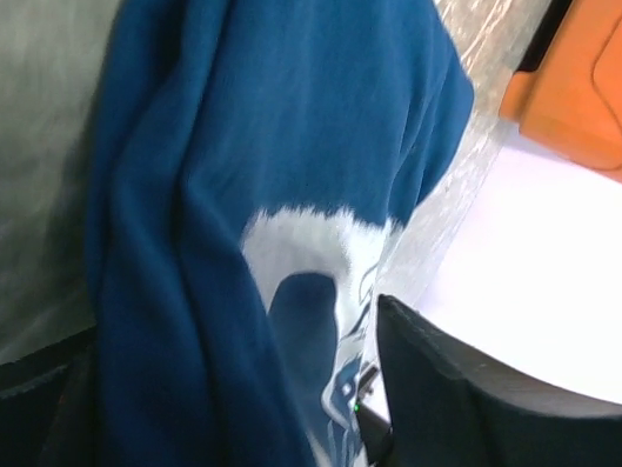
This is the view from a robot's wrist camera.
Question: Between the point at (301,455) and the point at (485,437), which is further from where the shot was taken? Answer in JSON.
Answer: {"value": "point at (301,455)"}

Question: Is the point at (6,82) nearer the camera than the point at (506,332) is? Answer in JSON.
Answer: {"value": true}

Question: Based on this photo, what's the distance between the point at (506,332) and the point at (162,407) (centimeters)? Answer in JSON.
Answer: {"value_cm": 76.2}

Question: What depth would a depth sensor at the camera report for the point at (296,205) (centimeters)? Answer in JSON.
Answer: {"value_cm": 13.6}

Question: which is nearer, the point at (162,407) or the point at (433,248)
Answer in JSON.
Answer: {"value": "point at (162,407)"}

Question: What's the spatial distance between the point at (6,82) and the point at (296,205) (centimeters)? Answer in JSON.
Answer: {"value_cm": 7.8}

